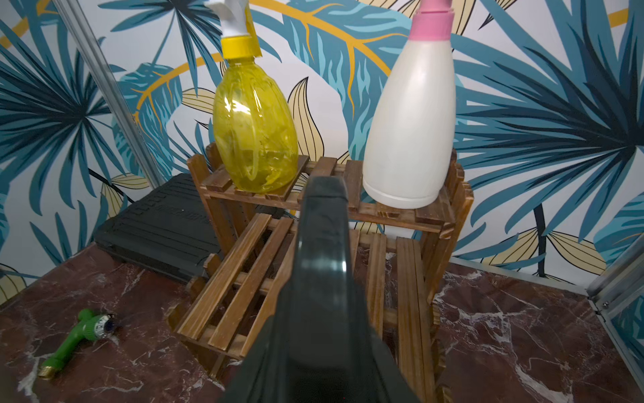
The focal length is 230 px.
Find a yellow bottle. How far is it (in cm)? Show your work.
Position in the image: (256, 137)
Edge pixels: (213, 105), (276, 83)
Apparent span = sqrt((276 - 213)**2 + (105 - 83)**2) = 67 px
True span ~ 6.5 cm
Depth = focal length * true span / apparent span = 230 * 6.5 / 67 = 22.3 cm
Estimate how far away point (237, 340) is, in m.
0.262
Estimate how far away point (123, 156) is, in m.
0.702
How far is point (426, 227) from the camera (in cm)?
22.5
